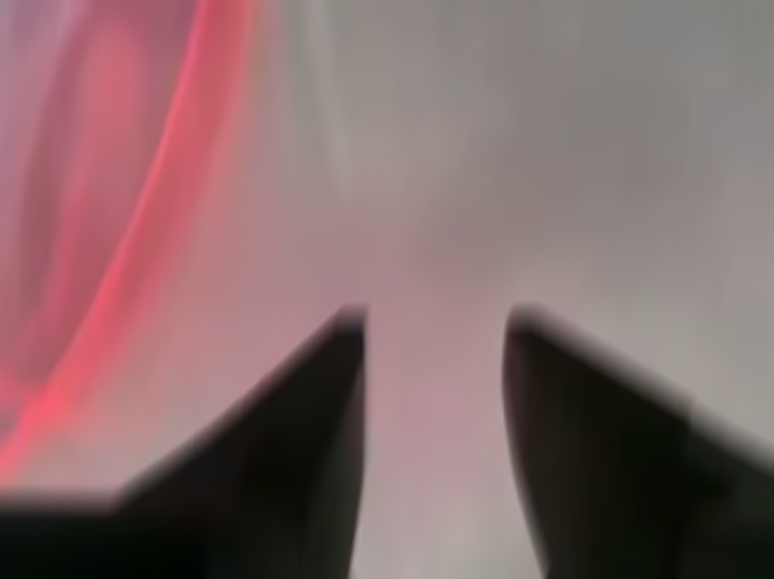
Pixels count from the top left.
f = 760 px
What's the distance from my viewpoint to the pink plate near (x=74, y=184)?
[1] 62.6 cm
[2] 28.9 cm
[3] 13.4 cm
2
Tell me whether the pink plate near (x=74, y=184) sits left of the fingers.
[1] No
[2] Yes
2
